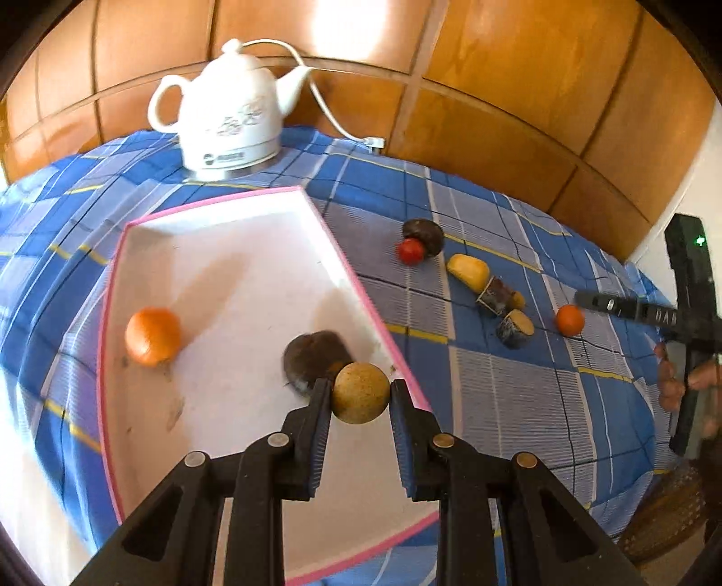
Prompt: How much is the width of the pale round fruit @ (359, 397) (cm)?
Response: 2.2 centimeters

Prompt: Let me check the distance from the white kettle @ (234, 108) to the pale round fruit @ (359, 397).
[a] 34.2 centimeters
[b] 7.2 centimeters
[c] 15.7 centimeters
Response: [a]

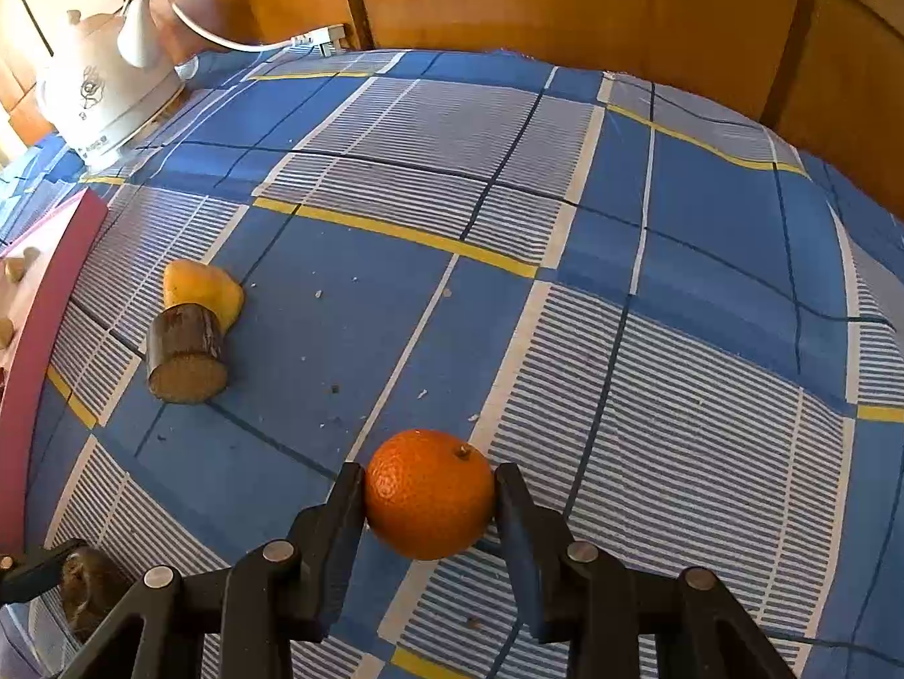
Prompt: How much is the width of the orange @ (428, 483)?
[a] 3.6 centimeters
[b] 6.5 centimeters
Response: [a]

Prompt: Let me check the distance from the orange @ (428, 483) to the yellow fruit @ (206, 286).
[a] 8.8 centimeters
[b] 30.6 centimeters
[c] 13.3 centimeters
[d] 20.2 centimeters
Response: [c]

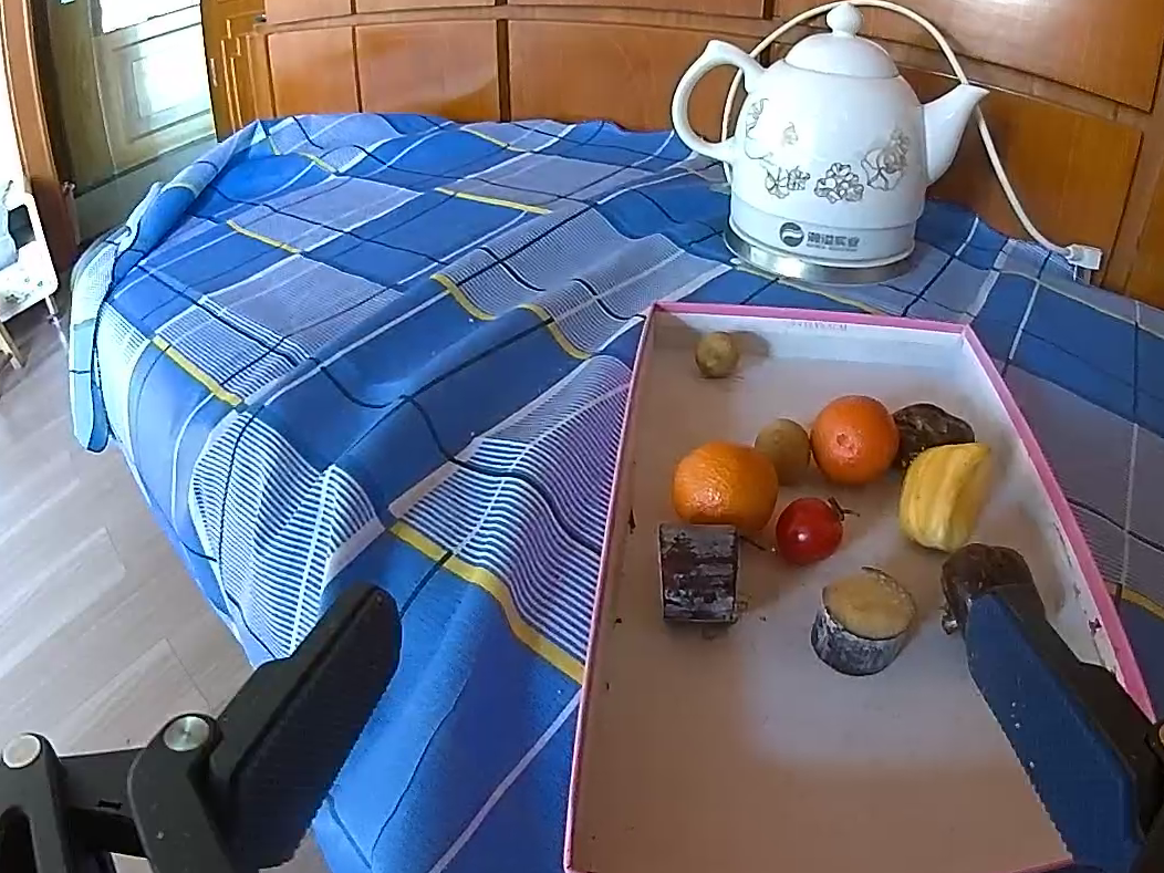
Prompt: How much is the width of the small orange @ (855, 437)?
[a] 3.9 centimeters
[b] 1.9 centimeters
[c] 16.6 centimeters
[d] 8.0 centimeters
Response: [a]

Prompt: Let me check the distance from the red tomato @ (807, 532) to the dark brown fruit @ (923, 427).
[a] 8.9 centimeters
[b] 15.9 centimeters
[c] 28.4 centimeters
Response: [a]

